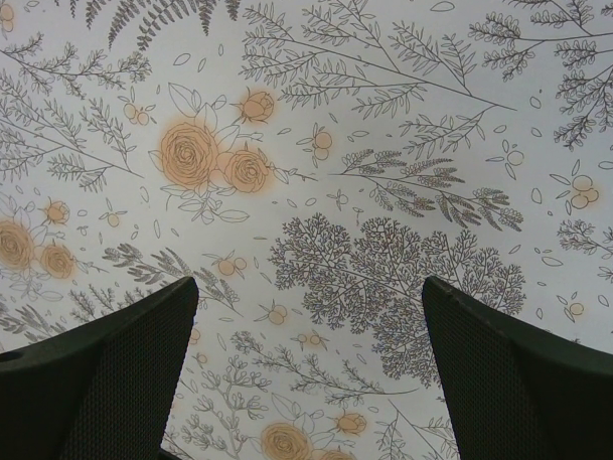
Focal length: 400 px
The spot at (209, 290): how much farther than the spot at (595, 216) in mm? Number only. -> 67
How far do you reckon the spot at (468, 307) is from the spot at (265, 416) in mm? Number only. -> 228
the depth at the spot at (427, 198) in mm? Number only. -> 227
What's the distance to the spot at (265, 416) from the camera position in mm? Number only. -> 290
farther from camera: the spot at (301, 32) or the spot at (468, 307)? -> spot at (301, 32)
